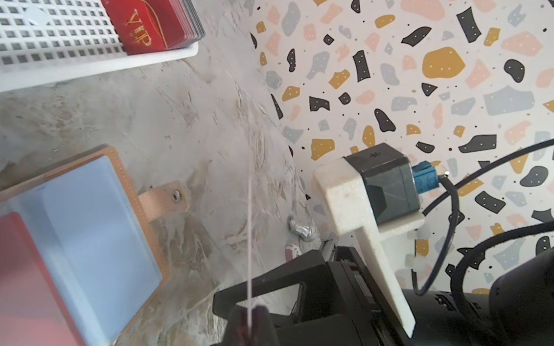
The distance from the camera to pixel (26, 302) is 15.6 cm.
Taking depth into account, pixel (312, 340) and pixel (485, 153) are 58.1 cm apart.
In this image, the depth of pixel (196, 179) is roughly 33.0 cm.
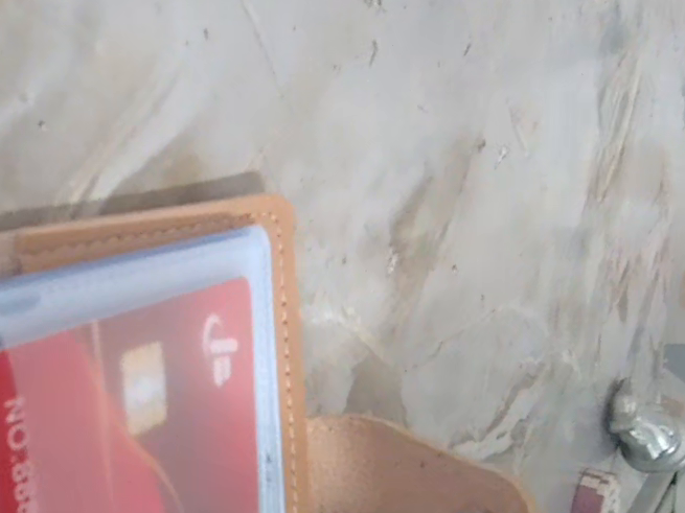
The distance from the camera to pixel (423, 161) is 18.9 cm.
Taking depth into account, pixel (541, 145) and pixel (360, 425) are 15.1 cm apart.
In this image, the depth of pixel (418, 214) is roughly 18.9 cm.
